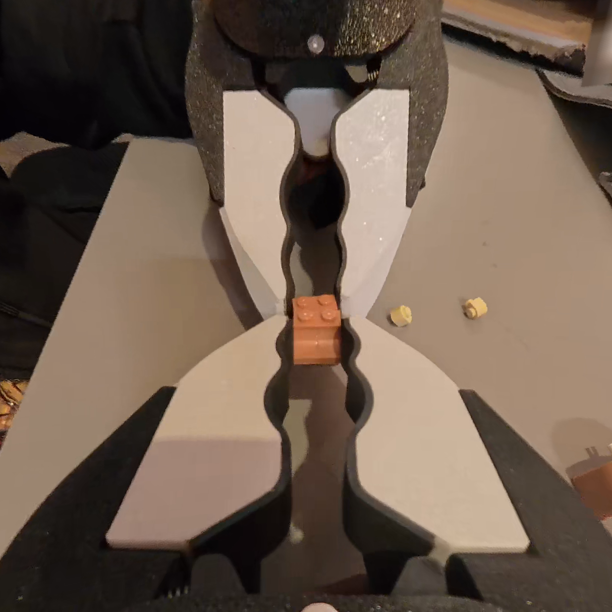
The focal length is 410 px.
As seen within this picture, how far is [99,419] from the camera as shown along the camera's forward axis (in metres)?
0.17

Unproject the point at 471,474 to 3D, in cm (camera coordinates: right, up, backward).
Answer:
(3.1, -3.2, -7.1)

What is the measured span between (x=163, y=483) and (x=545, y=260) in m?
0.24

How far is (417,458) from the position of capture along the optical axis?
0.244ft

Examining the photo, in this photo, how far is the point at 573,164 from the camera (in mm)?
293

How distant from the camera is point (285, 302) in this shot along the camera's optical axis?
15.5 centimetres

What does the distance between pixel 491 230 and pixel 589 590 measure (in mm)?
226

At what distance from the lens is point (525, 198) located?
26.9cm

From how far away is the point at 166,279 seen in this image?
21.9cm

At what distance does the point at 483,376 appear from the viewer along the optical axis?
18.9 centimetres

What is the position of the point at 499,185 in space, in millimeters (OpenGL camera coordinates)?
(129, 77, -277)

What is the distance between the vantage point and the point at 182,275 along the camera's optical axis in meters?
0.22

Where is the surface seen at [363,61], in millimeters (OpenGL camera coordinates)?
(21, 85, -155)

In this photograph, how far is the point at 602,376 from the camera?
0.19 m
